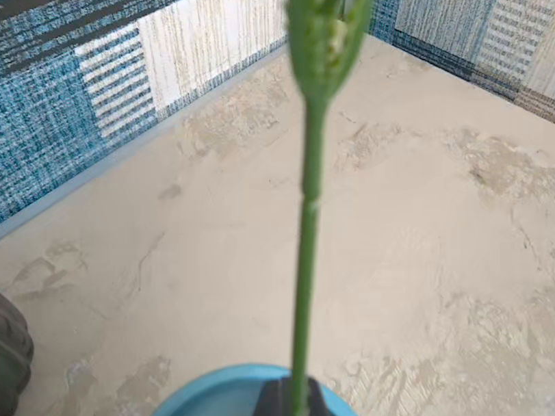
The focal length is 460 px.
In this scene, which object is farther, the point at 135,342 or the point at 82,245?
the point at 82,245

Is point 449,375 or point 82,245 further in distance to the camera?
point 82,245

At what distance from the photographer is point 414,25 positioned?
2.164 feet

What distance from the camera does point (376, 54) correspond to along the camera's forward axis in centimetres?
61.2

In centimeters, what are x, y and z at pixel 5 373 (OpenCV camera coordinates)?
(-17.5, 9.7, 31.7)

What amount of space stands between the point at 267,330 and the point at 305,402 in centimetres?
29.1

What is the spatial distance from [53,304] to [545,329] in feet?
1.296

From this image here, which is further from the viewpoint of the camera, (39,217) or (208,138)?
(208,138)

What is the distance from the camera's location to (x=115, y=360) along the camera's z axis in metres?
0.359

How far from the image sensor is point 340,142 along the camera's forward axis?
503mm

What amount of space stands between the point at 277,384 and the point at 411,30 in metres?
0.674

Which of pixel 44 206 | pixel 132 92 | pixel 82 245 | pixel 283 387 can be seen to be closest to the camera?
pixel 283 387

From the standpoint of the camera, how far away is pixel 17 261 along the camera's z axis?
1.330 ft

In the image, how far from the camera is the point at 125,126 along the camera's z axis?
51.3 centimetres

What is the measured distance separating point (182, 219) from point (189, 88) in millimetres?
193

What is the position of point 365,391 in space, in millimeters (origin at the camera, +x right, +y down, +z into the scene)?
(64, 120, 349)

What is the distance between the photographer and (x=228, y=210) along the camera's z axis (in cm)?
44.3

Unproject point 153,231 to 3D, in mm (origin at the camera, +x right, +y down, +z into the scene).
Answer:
(-112, 17, 427)

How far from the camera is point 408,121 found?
1.737 ft

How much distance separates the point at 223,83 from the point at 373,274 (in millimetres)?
309

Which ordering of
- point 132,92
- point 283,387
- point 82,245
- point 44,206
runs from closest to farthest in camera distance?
point 283,387, point 82,245, point 44,206, point 132,92

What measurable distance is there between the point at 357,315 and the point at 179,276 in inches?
5.91

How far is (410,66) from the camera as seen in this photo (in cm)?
59.6
